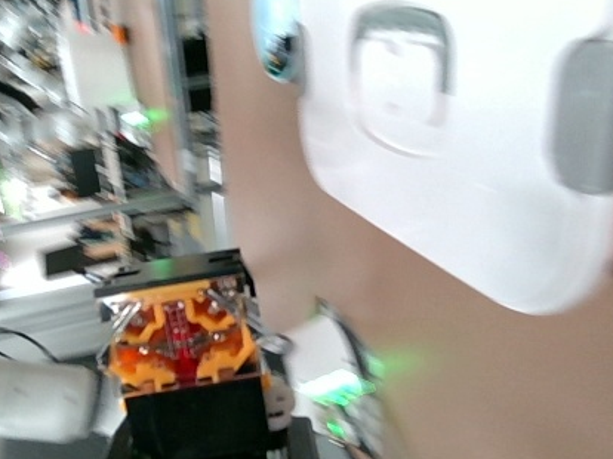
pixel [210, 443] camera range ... 0.13 m
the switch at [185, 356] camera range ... 0.13 m
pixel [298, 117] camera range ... 0.96 m
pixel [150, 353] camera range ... 0.12 m
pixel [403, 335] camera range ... 0.77 m
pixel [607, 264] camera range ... 0.29 m
